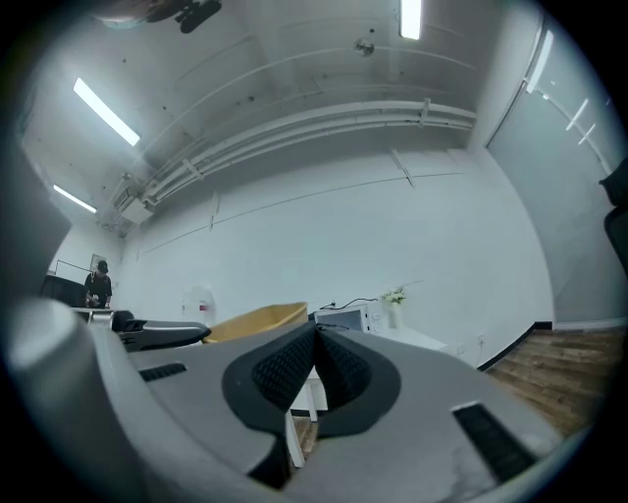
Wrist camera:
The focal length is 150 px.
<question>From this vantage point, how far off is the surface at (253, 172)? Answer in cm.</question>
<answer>It's about 209.2 cm away.</answer>
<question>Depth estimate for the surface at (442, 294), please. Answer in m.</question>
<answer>Roughly 1.081 m.</answer>
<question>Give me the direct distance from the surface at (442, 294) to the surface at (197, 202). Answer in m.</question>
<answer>Estimated: 3.657 m.</answer>
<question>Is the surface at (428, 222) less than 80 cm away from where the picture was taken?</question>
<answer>No.</answer>
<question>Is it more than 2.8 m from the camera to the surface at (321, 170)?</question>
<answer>No.</answer>
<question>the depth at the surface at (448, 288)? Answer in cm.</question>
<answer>Its depth is about 107.9 cm.</answer>
